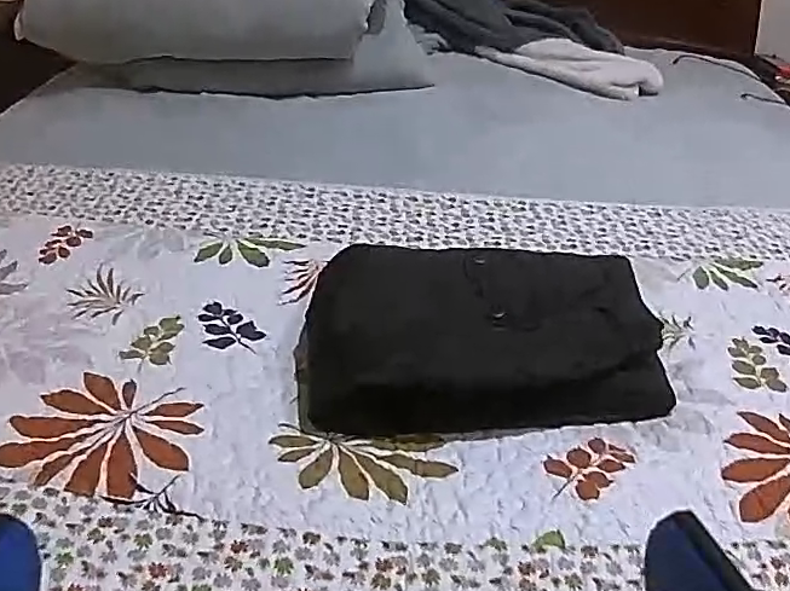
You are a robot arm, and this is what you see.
Based on the photo, the length of the black fabric pants @ 486,341 is estimated at 33 cm.
The floral quilted bedspread @ 121,565 lies at roughly 47 cm from the camera.
The black fabric pants @ 486,341 sits 64 cm from the camera.
